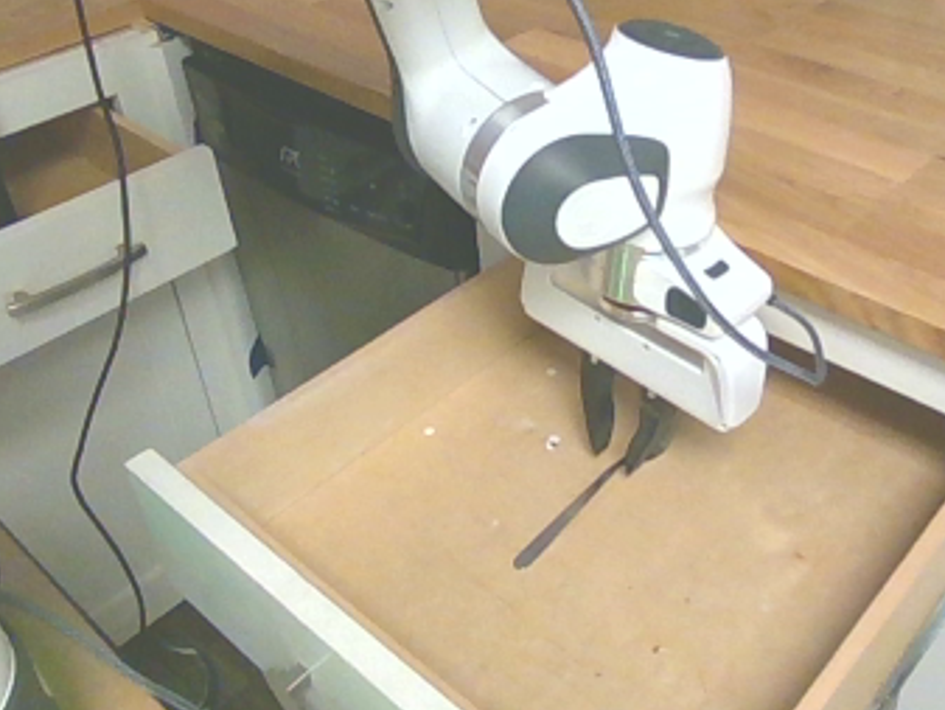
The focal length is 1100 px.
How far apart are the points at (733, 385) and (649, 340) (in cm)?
7.3
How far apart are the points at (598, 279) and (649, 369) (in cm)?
8.1
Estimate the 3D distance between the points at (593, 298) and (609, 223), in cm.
15.7
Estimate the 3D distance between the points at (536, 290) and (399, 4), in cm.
26.5
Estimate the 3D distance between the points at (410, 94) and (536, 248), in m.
0.134
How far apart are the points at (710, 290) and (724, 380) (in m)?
0.061
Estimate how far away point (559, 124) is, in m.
0.616
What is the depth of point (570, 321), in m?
0.799
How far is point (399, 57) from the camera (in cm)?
65.8
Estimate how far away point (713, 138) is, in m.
0.675
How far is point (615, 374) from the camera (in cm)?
80.5
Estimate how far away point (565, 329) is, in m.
0.806
